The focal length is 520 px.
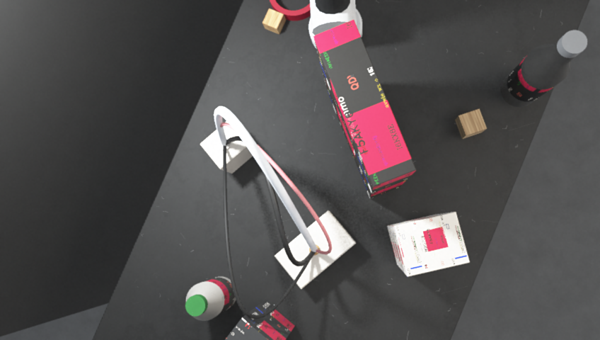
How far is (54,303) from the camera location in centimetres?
118.7

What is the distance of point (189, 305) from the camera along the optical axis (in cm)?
76.3

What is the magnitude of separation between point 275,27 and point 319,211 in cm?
32.7

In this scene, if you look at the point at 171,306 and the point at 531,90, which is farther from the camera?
the point at 171,306

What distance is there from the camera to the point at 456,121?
2.855 feet

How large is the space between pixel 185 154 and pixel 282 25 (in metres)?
0.290

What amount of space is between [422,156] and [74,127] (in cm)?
65.0

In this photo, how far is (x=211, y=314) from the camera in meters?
0.789

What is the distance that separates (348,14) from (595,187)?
113.7cm

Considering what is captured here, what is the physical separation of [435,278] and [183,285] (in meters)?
0.430

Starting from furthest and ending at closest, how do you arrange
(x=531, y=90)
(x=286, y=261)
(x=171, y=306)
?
(x=171, y=306)
(x=286, y=261)
(x=531, y=90)

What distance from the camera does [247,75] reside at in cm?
93.1

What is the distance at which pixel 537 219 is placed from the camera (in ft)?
5.073

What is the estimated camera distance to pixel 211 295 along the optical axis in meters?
0.786

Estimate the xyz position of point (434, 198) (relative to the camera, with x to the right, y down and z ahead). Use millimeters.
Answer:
(226, 48, 869)

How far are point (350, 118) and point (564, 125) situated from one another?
1210mm

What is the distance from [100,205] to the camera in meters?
1.206

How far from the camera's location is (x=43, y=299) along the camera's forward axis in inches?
44.63

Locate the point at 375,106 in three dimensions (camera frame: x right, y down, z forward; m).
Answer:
(0.088, -0.074, 0.607)

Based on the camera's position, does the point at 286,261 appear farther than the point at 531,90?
Yes

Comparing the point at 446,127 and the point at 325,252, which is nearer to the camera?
the point at 325,252

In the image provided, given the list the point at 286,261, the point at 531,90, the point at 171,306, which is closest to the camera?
the point at 531,90

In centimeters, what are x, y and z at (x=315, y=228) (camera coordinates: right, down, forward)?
(2.6, 9.5, 84.5)
